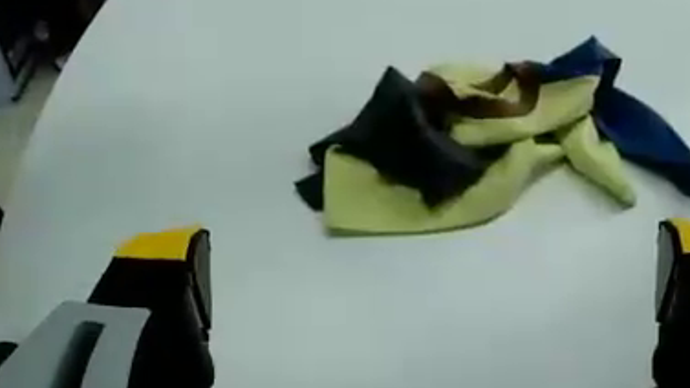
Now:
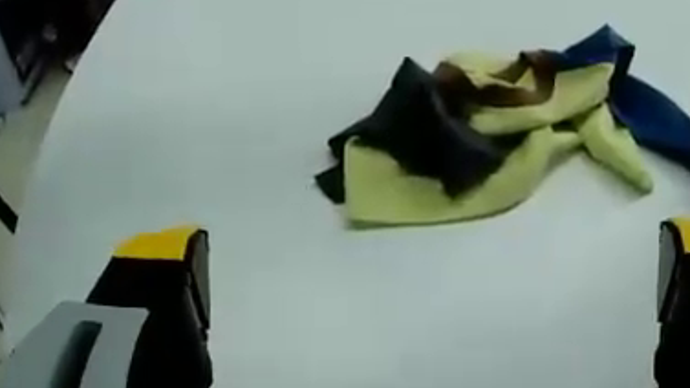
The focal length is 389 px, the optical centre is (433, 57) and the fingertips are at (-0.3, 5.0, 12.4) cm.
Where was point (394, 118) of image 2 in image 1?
[375, 128]
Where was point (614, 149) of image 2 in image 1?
[597, 162]
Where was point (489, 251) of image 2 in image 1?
[474, 260]
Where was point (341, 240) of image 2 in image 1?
[325, 247]
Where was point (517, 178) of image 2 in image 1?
[497, 190]
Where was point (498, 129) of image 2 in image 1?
[480, 140]
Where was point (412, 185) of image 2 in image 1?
[393, 195]
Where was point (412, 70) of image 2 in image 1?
[395, 79]
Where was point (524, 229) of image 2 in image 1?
[507, 240]
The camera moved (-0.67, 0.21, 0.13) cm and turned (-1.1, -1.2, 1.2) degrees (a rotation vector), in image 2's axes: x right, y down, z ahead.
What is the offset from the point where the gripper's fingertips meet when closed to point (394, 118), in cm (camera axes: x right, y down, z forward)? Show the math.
In image 1: (375, 128)
Lens distortion: small
With the camera's turn undone = (375, 128) rotated by (1.1, 1.2, -1.2) degrees = (385, 121)
Shift in x = 385 - 394 = -9 px, too small to triangulate
Depth by eye ≈ 29.4 cm
Right of the camera = (x - centre x) * depth / focal length = (394 - 433) * 29.4 / 389 = -2.9 cm
Down from the camera = (y - centre y) * depth / focal length = (118 - 57) * 29.4 / 389 = 4.6 cm
From the fingertips = (right, down, depth) - fingertips = (-2.9, 4.6, 29.4) - (-0.3, 5.0, 12.4) = (-2.6, -0.4, 17.0) cm
Between the fingers? no
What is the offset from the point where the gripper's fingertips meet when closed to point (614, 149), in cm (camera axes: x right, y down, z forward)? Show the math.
In image 1: (597, 162)
Lens distortion: too large to triangulate
Depth by eye ≈ 30.9 cm
Right of the camera ≈ 15.9 cm
Down from the camera ≈ 8.1 cm
From the fingertips = (right, down, depth) - fingertips = (15.9, 8.1, 30.9) - (-0.3, 5.0, 12.4) = (16.2, 3.1, 18.5) cm
Between the fingers? no
